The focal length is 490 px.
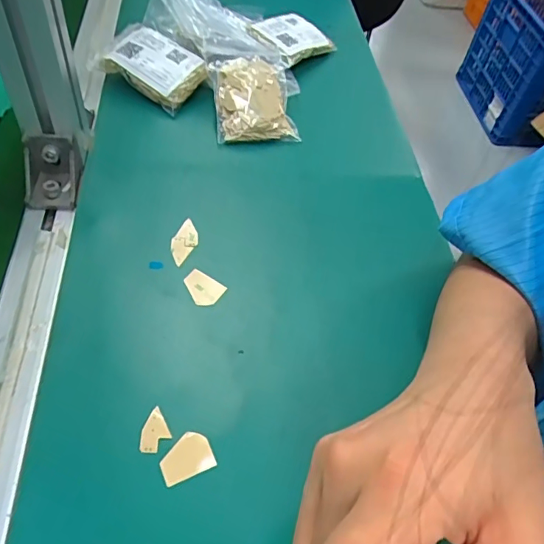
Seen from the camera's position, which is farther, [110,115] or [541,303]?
[110,115]

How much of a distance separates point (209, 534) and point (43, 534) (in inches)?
3.35

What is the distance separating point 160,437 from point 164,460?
0.013m

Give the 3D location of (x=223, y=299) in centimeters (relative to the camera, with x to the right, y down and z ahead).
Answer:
(-3.5, 2.0, 35.0)

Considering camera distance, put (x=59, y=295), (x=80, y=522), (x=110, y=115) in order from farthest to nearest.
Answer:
(x=110, y=115)
(x=59, y=295)
(x=80, y=522)

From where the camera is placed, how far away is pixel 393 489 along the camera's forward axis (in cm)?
13.8

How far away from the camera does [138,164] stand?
0.431m

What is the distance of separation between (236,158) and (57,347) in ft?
0.721

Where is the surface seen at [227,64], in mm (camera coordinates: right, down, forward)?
(-43, -202, 476)

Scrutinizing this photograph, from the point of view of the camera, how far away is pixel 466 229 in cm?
29.4

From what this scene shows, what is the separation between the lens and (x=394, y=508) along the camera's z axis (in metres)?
0.136

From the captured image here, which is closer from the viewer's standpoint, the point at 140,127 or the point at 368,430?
the point at 368,430

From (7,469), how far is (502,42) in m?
1.626

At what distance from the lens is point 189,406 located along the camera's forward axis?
0.298 meters

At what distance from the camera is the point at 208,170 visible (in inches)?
16.85

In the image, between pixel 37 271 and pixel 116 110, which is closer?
pixel 37 271

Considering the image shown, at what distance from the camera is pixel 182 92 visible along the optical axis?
46.3cm

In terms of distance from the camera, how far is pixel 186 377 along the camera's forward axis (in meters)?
0.310

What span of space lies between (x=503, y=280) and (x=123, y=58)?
391 mm

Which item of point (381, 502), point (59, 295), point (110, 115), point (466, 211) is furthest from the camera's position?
point (110, 115)

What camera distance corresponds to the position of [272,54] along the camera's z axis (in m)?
0.504

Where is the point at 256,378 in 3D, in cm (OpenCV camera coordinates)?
(-1.0, 7.0, 32.2)

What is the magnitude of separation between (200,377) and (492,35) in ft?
5.057
